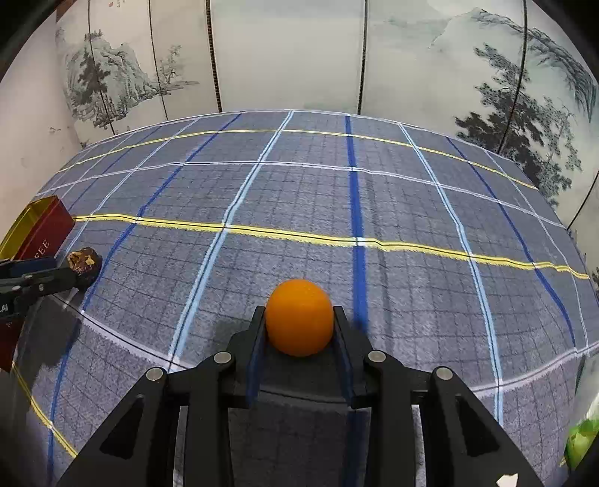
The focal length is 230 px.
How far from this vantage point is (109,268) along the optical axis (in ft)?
0.49

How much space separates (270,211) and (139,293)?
0.12m

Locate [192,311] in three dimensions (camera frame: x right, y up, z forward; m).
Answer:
(-0.065, -0.036, 0.131)

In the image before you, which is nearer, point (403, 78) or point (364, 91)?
point (403, 78)

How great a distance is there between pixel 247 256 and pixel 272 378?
84mm

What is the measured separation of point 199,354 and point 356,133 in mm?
342

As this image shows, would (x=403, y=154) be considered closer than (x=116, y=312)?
No

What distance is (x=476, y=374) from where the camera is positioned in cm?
9.4

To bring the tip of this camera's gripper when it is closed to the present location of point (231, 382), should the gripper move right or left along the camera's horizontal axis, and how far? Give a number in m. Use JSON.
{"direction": "left", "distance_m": 0.023}

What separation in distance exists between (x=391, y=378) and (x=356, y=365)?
14 mm

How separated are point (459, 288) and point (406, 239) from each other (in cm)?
5.6

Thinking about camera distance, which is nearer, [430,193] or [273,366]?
[273,366]

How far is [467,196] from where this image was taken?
210mm

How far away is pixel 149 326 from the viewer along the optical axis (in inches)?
4.80

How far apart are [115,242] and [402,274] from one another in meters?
0.25

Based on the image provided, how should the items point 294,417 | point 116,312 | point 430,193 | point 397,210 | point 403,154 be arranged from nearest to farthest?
point 294,417, point 116,312, point 397,210, point 430,193, point 403,154

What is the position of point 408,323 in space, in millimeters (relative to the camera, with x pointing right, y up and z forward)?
(67, -41, 122)

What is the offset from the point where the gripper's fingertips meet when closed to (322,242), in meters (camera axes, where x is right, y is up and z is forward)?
(0.017, 0.044, 0.035)

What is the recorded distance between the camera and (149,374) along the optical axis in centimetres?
6.1

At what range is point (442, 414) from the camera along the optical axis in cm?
4.5

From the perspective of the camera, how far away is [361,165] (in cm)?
23.8

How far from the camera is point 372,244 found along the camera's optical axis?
0.533 feet

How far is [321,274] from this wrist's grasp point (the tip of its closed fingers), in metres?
0.03

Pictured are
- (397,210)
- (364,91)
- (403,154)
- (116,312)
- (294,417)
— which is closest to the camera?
(294,417)

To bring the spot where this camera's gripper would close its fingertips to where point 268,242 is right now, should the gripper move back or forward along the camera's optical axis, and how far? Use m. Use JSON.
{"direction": "forward", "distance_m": 0.036}

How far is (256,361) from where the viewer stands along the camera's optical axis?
7.9 cm

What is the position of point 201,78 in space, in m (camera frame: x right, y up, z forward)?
(-0.360, 0.665, 0.628)
